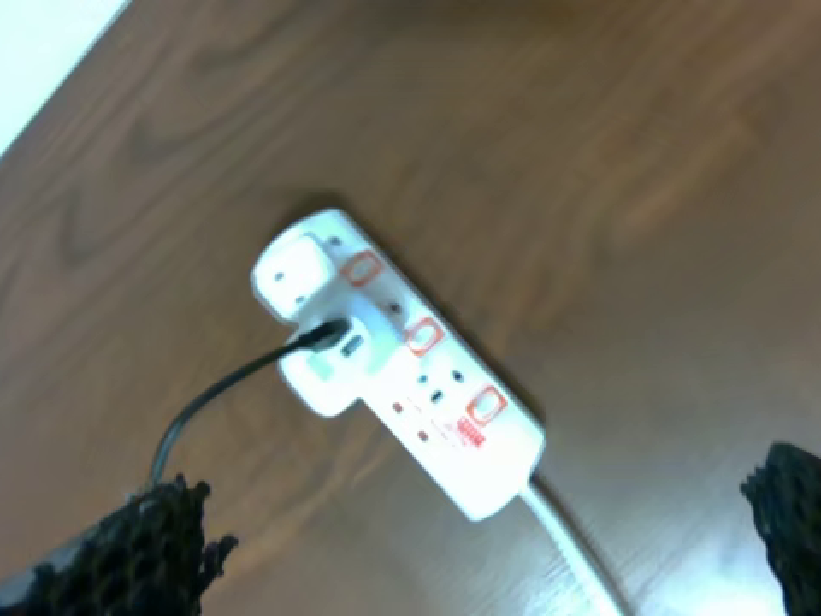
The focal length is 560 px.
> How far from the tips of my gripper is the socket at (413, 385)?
About 231 mm
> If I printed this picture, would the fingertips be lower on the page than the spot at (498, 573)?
No
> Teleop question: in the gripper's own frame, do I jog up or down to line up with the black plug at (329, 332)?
Down
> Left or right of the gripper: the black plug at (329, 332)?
Left
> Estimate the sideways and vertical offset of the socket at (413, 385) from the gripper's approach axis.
28 mm left, 106 mm down
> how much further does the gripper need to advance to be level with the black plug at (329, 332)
About 187 mm
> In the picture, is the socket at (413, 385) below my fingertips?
No
